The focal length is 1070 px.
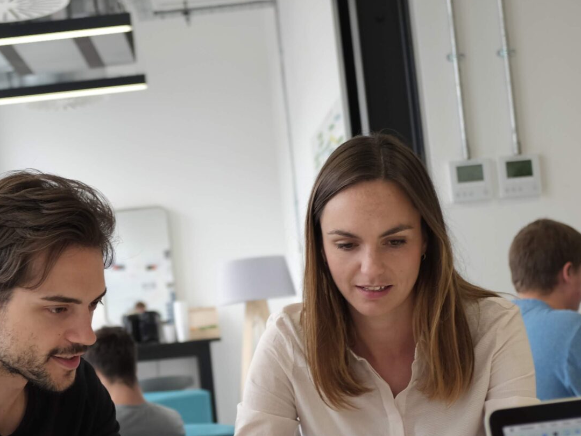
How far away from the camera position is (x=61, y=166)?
8.57 metres

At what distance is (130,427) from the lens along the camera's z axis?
11.5 ft

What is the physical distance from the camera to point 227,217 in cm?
865

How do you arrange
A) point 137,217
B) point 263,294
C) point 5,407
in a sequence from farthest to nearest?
point 137,217 > point 263,294 > point 5,407

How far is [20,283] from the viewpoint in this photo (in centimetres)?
183

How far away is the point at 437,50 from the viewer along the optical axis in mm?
3271

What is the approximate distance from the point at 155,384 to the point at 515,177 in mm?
4497

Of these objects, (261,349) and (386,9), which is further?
(386,9)

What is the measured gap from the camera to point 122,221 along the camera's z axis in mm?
8424

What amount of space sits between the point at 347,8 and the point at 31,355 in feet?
6.76

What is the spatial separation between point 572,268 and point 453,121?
1.79 ft

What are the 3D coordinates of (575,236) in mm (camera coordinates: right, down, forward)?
(802, 56, 3148)

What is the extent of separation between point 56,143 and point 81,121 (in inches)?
10.6

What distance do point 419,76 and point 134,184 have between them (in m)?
5.57

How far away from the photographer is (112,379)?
378 cm

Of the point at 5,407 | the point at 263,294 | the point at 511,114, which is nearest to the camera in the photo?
the point at 5,407

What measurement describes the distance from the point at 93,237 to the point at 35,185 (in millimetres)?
142

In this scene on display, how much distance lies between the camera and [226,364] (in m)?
8.49

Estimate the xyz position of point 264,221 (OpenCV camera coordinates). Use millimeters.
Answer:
(-212, 30, 8622)

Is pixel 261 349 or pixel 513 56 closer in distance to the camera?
pixel 261 349

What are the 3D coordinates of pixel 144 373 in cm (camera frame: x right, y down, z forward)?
(-112, 119, 815)

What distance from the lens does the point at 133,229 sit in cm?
849

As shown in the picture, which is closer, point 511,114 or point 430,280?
point 430,280
